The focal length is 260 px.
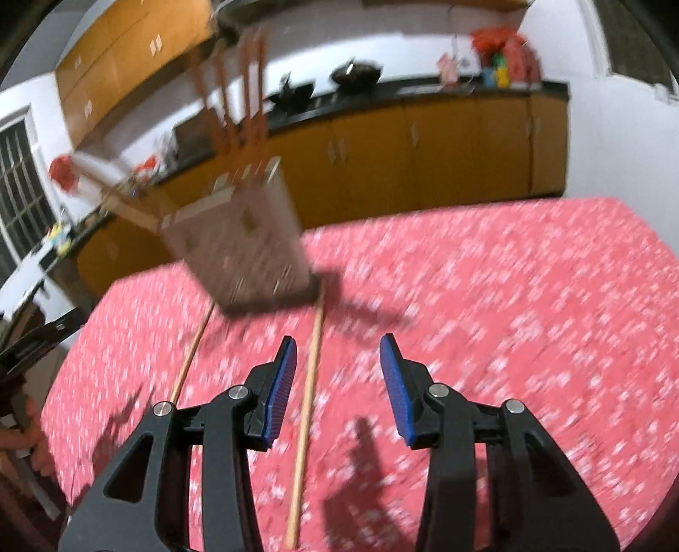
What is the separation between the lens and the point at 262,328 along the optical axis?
27.2 cm

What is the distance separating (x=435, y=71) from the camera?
4.299 feet

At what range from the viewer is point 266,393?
7.9 centimetres

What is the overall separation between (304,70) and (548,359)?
190.4 centimetres

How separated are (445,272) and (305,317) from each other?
158 mm

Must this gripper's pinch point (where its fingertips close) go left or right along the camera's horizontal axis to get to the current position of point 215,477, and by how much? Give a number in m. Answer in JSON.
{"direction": "left", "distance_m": 0.030}

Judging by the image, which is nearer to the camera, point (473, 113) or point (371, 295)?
point (371, 295)

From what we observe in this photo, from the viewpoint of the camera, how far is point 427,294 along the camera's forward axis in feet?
0.827

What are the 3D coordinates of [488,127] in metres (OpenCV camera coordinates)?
(0.803, -0.797, 1.075)

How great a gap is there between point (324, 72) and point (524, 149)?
4.450ft

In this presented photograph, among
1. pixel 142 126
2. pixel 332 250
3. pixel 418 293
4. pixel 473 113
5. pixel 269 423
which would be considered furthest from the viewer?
pixel 142 126

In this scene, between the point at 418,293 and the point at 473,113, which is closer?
the point at 418,293

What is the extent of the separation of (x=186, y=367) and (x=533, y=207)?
1.752 feet

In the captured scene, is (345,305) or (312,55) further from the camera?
(312,55)

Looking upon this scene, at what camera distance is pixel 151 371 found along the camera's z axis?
0.830ft

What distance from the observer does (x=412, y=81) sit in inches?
53.77

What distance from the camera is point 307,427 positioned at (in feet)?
0.570

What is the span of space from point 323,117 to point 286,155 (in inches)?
10.84

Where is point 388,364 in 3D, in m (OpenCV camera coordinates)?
(0.021, 0.037, 0.104)

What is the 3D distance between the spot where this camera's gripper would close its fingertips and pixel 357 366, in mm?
91

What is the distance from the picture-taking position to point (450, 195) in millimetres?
1358

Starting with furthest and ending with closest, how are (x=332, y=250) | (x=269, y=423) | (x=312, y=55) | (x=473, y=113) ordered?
(x=312, y=55) > (x=473, y=113) > (x=332, y=250) > (x=269, y=423)

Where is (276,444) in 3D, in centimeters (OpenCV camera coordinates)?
(-4.8, 13.0, 16.8)

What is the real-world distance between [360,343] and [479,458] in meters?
0.141

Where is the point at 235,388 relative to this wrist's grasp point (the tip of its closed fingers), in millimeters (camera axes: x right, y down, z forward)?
(-36, 1, -52)

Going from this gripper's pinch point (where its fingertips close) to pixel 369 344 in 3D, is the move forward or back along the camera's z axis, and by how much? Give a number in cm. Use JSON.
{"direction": "forward", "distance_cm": 9.5}

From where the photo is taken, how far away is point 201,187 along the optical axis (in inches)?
51.20
